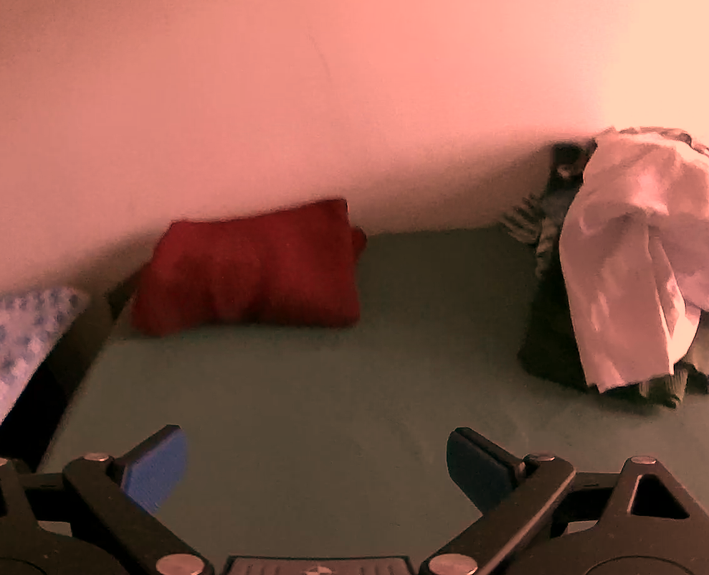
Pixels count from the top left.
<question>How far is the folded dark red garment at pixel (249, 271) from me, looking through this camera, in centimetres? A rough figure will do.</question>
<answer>45</answer>
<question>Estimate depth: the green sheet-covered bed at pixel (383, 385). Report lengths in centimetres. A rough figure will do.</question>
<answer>39</answer>
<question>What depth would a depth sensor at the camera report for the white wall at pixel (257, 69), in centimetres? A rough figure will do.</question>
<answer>51</answer>
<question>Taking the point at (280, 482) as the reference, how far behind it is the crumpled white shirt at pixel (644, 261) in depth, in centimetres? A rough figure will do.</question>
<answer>6</answer>
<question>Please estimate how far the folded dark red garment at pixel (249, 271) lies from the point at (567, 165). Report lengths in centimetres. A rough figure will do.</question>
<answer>43</answer>
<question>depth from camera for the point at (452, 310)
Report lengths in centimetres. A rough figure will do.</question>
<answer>48</answer>
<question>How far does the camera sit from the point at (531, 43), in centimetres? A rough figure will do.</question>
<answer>51</answer>
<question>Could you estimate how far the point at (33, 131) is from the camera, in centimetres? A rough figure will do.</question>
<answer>52</answer>
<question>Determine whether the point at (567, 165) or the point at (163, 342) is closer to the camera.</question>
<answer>point at (163, 342)</answer>
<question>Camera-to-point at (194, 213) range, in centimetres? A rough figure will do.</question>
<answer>61</answer>
